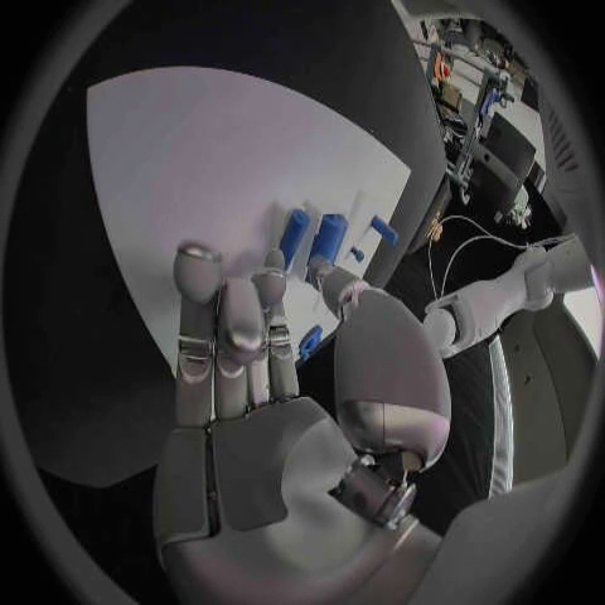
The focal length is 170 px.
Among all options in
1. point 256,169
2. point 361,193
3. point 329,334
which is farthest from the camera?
point 329,334

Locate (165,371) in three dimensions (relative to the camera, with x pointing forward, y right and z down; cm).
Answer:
(13.1, -12.8, 5.4)

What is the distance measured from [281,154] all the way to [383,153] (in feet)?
0.48

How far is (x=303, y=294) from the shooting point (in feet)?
0.75

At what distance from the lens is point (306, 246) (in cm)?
17.4

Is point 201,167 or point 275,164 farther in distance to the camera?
point 275,164

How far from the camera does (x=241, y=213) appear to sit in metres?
0.11

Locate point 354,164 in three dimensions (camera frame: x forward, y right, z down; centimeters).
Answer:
(14.6, 5.9, -11.2)

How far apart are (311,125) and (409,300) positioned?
1.93 metres

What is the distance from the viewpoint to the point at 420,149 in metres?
0.21

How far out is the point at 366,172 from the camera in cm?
16.4

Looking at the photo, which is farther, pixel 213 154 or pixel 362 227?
pixel 362 227

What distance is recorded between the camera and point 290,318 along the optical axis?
0.805 feet

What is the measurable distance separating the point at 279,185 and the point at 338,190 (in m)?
0.07

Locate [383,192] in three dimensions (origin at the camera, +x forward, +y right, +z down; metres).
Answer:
(0.212, 0.128, -0.130)

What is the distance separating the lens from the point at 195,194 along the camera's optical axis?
0.265 feet

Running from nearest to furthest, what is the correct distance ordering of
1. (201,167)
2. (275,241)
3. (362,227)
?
(201,167) → (275,241) → (362,227)

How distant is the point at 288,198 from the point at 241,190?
0.04 m

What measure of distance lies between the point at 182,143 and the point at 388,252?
1.604 ft

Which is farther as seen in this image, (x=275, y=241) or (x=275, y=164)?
(x=275, y=241)

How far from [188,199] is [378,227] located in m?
0.23

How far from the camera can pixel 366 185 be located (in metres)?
0.18

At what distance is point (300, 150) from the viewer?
4.19 inches
